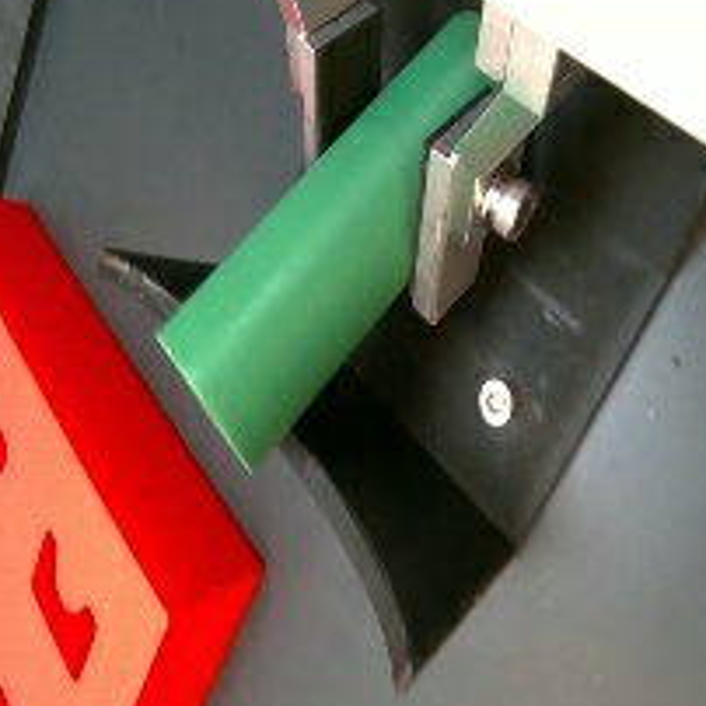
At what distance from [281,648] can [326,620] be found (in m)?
0.03

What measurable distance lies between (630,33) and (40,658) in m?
0.26

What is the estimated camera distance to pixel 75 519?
0.21m

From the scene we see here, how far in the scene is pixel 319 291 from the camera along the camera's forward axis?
0.12m

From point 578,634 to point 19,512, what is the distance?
22.0 centimetres

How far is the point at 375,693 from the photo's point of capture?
0.643 ft

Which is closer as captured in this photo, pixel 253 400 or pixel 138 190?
pixel 253 400

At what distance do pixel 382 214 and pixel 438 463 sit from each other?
73mm

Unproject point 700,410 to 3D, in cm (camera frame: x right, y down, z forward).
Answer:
(9.1, 1.1, 14.2)

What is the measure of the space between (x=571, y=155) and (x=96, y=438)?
19.0 centimetres

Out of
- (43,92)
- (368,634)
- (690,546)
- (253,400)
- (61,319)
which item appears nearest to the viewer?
(253,400)

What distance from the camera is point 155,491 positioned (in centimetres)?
21.8

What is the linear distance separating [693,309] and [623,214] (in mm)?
27

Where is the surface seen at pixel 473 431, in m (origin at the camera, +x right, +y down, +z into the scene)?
(0.037, 0.018, 0.167)

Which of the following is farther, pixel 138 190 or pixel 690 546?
pixel 138 190

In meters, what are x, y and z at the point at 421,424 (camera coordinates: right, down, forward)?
(0.022, 0.017, 0.177)

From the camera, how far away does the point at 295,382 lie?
12.1 centimetres

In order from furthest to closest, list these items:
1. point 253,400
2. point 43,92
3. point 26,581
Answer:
point 43,92 > point 26,581 > point 253,400

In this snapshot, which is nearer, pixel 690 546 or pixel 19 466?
pixel 690 546

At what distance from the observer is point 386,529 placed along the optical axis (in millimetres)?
132

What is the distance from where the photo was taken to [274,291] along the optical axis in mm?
118

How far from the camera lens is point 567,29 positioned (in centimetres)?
7.0

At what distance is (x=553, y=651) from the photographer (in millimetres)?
162
